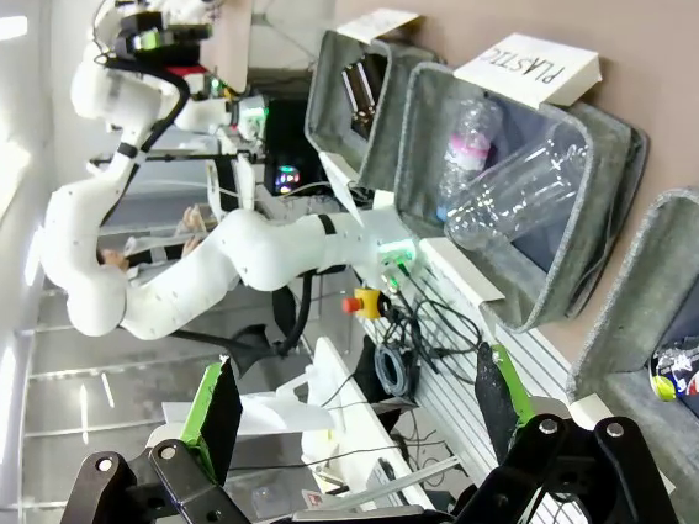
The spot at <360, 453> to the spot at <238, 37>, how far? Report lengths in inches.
Approximately 63.4in.
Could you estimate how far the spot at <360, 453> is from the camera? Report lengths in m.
Around 1.070m.
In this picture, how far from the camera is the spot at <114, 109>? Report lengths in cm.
Somewhere near 66.3cm.
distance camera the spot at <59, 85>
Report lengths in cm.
397.0cm from the camera.
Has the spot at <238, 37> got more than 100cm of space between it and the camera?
yes
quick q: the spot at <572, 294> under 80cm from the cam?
yes
